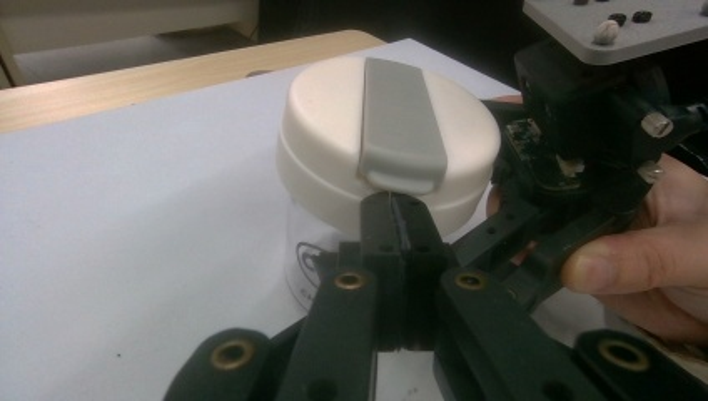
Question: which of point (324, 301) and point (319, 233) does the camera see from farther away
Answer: point (319, 233)

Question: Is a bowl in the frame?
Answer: no

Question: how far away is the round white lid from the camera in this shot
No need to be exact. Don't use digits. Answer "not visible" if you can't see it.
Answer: twelve centimetres

